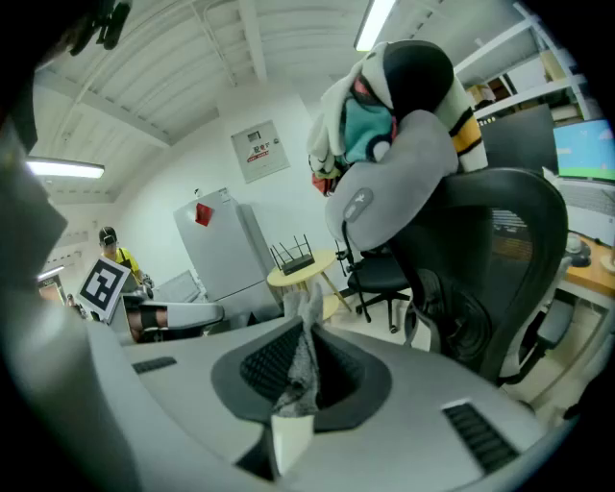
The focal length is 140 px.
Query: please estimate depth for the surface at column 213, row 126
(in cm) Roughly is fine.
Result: It's 124 cm away.
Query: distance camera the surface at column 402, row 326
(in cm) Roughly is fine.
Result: Maybe 99 cm.
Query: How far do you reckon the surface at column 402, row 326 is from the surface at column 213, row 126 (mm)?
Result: Estimated: 2798 mm.
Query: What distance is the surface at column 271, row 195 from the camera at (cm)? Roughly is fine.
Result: I'd say 142 cm.
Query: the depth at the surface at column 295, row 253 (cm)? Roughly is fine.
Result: I'd say 151 cm.
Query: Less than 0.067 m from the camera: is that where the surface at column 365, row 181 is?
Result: nope
